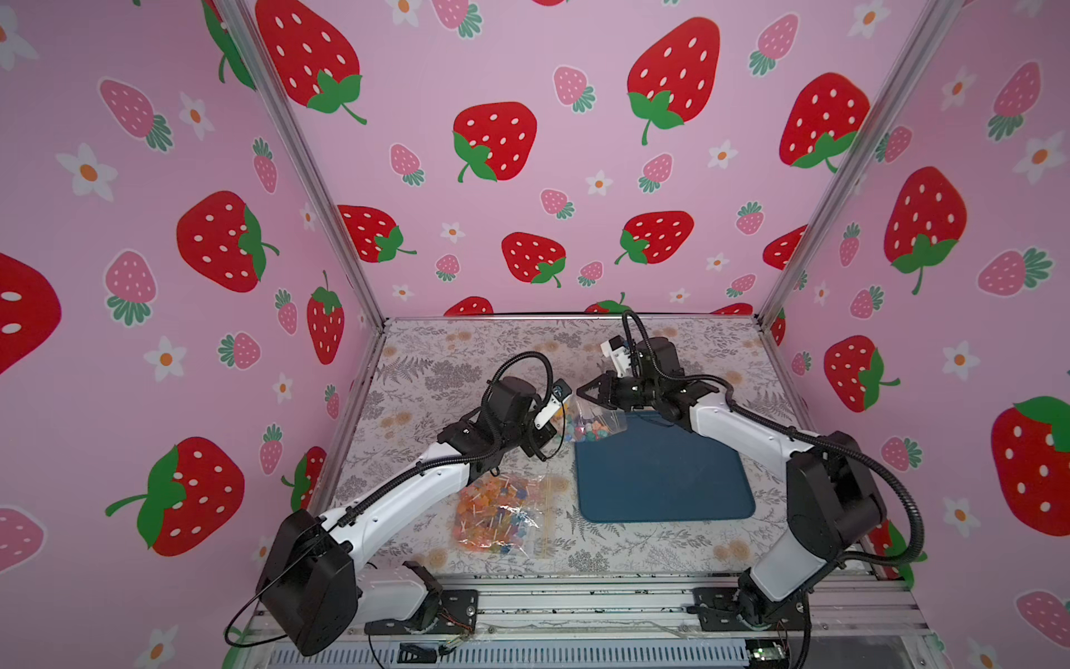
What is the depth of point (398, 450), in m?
0.971
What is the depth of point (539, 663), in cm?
71.0
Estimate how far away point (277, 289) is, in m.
0.827
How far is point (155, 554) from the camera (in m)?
0.569
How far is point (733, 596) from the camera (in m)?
0.765
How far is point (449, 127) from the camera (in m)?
0.862
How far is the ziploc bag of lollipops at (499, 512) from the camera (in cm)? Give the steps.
True span ≈ 15.5 cm
Edge pixels: (492, 550), (506, 474)
Span in the image = √((506 − 492)² + (550 − 474)²) = 77 px
Focal length ≈ 410 px
Depth = focal length × true span ÷ span in the image = 410 × 15.5 ÷ 77 = 82.5 cm
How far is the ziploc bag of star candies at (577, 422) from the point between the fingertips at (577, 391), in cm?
11.0
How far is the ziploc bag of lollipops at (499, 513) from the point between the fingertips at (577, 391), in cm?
30.5
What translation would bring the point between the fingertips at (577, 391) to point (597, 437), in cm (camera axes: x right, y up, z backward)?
4.7, -10.5, -4.7
